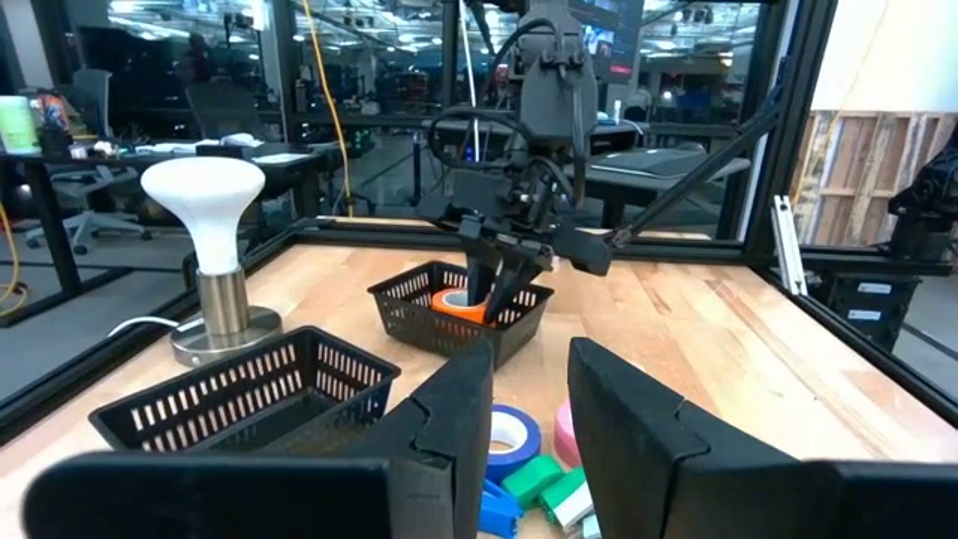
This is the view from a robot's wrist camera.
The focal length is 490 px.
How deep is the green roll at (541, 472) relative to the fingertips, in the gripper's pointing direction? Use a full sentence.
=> To be level with the green roll at (541, 472), the gripper must still advance 145mm.
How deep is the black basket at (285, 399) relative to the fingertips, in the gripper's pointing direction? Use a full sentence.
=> To be level with the black basket at (285, 399), the gripper must still advance 233mm.
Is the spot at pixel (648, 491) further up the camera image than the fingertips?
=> No.
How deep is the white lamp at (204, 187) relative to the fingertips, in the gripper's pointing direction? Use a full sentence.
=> To be level with the white lamp at (204, 187), the gripper must still advance 300mm.
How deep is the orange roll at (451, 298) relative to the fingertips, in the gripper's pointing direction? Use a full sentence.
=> To be level with the orange roll at (451, 298), the gripper must still advance 354mm.
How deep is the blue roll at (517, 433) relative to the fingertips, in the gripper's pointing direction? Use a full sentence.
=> To be level with the blue roll at (517, 433), the gripper must still advance 189mm.
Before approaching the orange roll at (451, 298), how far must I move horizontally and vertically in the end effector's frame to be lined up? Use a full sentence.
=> The in-plane displacement from the gripper axis to the orange roll at (451, 298) amounts to 44mm to the left and 133mm down.
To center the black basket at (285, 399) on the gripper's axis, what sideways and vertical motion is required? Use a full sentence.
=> To line the gripper up with the black basket at (285, 399) in its own frame, it should move 170mm to the left and 170mm down.
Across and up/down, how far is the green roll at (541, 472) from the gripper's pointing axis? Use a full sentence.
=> Aligning the claw with the green roll at (541, 472) in the gripper's frame takes 25mm to the right and 163mm down.
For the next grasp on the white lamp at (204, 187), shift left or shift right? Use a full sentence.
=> To center on the white lamp at (204, 187), the arm must translate left.
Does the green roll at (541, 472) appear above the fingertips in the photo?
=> No.
